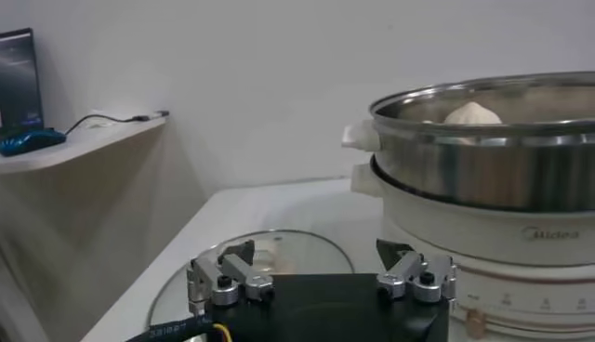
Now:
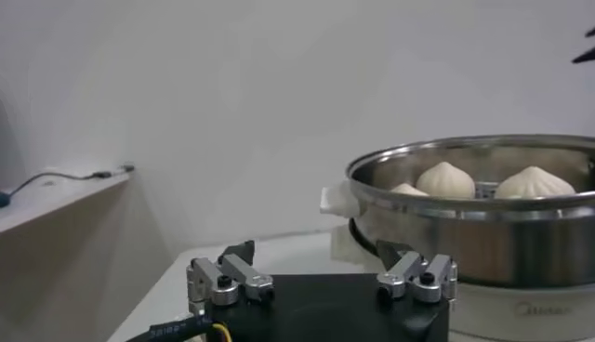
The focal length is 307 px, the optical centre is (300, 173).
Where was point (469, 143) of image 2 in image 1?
[503, 84]
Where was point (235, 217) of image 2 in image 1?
[263, 161]
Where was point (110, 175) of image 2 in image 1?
[148, 118]
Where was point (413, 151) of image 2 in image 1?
[440, 92]
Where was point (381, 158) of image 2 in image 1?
[407, 99]
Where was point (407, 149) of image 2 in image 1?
[434, 90]
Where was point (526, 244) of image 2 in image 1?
[543, 170]
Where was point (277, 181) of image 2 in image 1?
[304, 127]
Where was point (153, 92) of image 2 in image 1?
[183, 36]
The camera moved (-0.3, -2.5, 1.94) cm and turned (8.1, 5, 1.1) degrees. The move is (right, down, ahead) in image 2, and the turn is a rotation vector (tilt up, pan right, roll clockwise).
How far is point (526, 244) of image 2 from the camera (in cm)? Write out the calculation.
Same point in image 1: (543, 170)
Lens distortion: small
Corrected for the turn = (543, 170) rotated by (-8.1, -5, -1.1) degrees = (504, 208)
Disparity in y = 208 - 244 = -36 px
Pixels from centre = 208 - 173 = 35 px
Depth = (focal length * move down - pixels from centre * move ahead) / disparity = (307 * (-2.5) - 35 * 1.94) / (-36) = (-767.5 - 67.9) / (-36) = -835.4 / (-36) = 23.2 cm
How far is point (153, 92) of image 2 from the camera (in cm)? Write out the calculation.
Same point in image 1: (183, 36)
Lens distortion: small
Corrected for the turn = (183, 36) rotated by (-8.1, -5, -1.1) degrees = (156, 84)
Disparity in y = 84 - 92 = -8 px, too small to triangulate
Estimated depth: about 66.9 cm
